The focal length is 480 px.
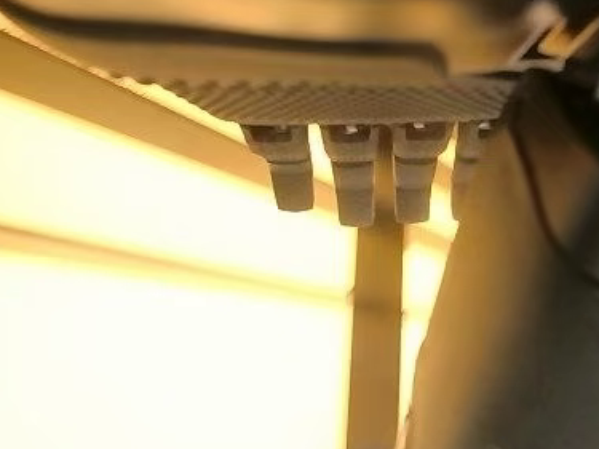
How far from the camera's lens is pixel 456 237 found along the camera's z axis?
0.219 ft

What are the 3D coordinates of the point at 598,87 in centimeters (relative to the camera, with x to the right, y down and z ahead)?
(3.3, -1.5, 4.9)

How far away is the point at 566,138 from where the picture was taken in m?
0.05

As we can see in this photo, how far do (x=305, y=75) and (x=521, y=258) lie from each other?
35 mm

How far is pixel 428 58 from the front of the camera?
0.183 feet

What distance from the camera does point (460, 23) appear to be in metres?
0.05

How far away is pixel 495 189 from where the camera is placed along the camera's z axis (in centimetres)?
5.7

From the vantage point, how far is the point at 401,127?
0.330 feet

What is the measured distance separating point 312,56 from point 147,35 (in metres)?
0.02

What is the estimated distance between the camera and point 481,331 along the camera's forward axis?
59 millimetres

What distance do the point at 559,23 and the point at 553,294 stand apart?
0.096ft

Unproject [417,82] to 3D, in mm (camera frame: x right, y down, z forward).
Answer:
(15, -18, 62)

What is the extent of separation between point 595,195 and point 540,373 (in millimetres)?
23

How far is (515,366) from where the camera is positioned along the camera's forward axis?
0.180 ft

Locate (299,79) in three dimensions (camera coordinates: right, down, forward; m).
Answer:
(0.000, -0.018, 0.064)

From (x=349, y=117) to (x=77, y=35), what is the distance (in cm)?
4.0

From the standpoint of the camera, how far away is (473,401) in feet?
0.20
